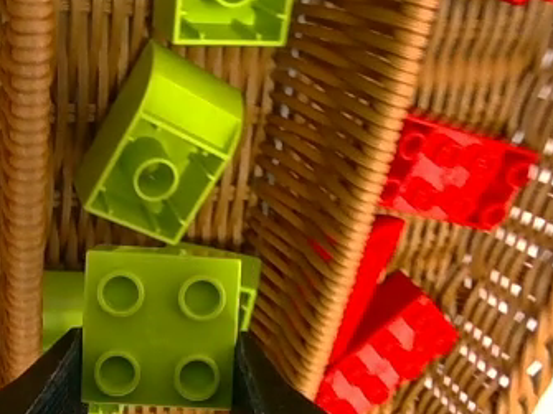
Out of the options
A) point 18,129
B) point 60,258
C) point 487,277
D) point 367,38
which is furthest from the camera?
point 487,277

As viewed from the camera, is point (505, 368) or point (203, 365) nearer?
point (203, 365)

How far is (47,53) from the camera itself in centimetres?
12.5

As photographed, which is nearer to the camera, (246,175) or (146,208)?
(146,208)

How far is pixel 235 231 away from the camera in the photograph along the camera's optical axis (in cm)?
22.6

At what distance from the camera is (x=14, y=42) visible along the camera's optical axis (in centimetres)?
12.3

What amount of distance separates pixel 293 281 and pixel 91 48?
93 mm

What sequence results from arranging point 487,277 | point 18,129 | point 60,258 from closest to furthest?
point 18,129 < point 60,258 < point 487,277

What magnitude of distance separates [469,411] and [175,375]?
0.174 metres

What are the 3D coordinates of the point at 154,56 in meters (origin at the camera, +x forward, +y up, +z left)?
(0.174, 0.040, 0.033)

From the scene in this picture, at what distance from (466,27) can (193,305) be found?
0.145 meters

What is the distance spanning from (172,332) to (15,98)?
0.191ft

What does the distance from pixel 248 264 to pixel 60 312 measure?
63 mm

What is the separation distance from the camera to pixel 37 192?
13.7 centimetres

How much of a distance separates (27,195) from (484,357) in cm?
19.4

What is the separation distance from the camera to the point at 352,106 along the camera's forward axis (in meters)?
0.177

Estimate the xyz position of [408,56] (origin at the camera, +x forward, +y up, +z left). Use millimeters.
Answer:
(160, 35, -30)

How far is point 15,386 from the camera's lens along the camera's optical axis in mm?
99

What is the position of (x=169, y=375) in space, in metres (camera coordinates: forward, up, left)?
(0.133, -0.036, 0.023)

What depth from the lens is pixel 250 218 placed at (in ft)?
0.738

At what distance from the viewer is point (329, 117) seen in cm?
18.7

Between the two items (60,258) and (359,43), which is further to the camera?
(60,258)

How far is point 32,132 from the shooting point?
130mm
